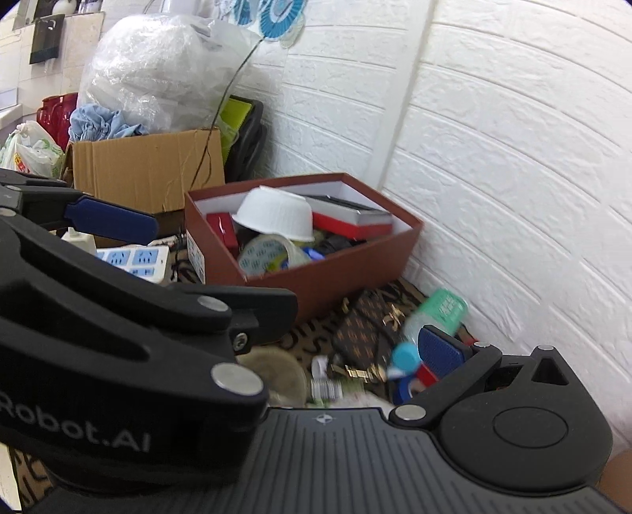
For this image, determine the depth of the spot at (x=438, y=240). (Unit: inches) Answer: 16.9
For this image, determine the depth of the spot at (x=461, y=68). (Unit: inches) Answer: 12.9
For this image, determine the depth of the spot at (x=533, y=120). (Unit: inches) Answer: 10.8
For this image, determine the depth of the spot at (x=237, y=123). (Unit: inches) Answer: 25.4
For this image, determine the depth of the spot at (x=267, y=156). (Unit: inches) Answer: 29.1
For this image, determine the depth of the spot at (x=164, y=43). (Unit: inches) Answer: 16.4
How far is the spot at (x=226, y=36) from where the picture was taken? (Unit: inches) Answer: 19.4
